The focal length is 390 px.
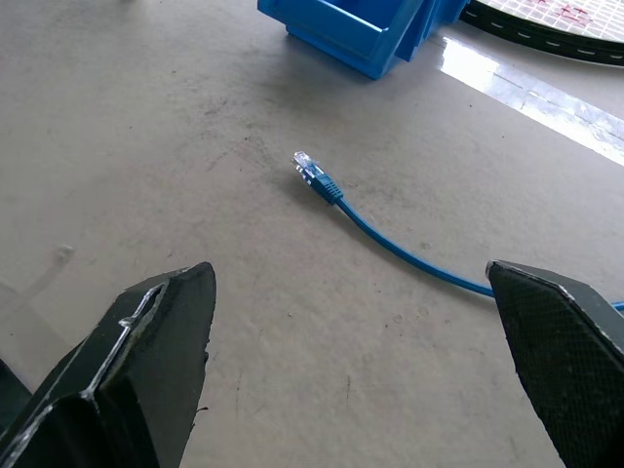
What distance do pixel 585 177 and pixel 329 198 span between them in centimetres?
17.7

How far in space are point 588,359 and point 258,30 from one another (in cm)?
32.3

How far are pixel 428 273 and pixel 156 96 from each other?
211 mm

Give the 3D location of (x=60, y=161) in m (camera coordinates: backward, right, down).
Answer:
(-0.224, -0.145, -0.042)

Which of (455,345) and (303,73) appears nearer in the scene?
(455,345)

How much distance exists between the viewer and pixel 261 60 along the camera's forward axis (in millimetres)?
293

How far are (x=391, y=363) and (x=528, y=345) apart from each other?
0.103m

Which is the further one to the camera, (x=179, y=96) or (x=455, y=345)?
(x=179, y=96)

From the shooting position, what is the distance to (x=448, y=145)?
0.260 metres

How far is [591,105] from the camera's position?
29.6 cm

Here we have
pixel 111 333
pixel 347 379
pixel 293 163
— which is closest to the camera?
pixel 111 333

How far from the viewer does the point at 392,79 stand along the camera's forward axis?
0.964 feet

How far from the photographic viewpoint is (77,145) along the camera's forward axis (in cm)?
23.2

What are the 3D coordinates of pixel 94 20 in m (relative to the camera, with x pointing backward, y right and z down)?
(-0.306, -0.171, -0.171)

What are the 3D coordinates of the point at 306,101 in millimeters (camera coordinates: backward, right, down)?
(-270, 0, -93)

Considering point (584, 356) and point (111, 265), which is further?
point (111, 265)

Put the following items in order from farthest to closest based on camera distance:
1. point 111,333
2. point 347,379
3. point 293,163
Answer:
point 293,163 → point 347,379 → point 111,333

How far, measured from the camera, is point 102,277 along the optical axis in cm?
18.9

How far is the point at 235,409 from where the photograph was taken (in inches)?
6.39

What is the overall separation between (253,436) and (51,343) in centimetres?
10.1

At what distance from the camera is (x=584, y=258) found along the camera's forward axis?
218 millimetres

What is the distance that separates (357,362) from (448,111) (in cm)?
19.7

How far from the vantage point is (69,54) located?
0.917ft
